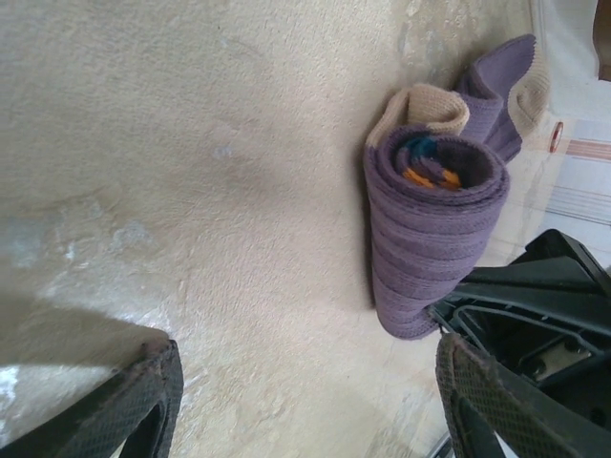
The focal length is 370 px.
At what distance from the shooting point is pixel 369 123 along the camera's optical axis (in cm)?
13.7

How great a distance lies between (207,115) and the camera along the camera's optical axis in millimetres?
85

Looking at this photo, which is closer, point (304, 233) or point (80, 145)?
point (80, 145)

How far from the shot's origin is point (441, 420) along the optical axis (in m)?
0.434

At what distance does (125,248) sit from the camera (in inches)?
3.10

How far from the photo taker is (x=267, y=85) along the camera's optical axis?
3.75 inches

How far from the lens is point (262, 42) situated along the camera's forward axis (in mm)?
90

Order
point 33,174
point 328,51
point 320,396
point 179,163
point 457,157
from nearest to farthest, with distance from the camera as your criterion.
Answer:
point 33,174
point 179,163
point 328,51
point 457,157
point 320,396

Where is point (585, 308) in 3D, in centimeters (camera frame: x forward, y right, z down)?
(16.0, 12.4, 3.6)

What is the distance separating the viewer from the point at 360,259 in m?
0.161

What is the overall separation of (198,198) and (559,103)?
37.0cm

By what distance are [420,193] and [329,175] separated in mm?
30

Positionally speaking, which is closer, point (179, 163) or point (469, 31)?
point (179, 163)

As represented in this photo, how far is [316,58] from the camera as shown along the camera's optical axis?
0.106 metres

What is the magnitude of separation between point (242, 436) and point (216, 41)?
12.6 cm

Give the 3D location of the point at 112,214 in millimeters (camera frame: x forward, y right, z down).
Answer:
(74, -38, -2)

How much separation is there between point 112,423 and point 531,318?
0.168 metres
